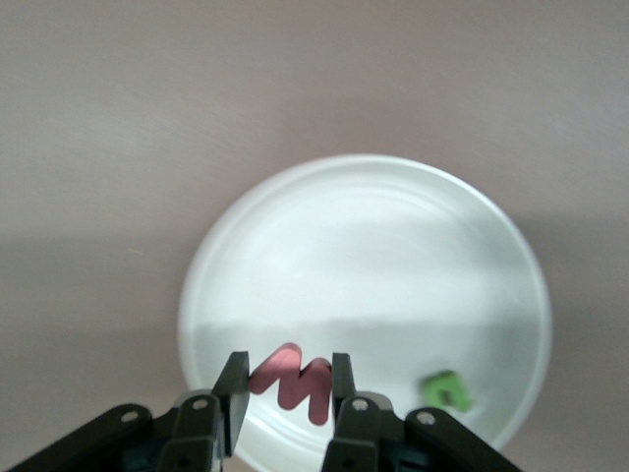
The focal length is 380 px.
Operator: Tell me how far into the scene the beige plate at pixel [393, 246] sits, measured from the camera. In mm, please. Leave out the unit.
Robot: 217
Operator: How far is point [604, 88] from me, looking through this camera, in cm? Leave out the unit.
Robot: 20.7
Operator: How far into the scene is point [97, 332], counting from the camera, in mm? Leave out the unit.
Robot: 237
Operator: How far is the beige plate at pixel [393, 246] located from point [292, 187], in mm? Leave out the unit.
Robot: 67
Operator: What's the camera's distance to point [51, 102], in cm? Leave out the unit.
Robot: 21.9
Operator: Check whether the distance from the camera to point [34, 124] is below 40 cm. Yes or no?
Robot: yes
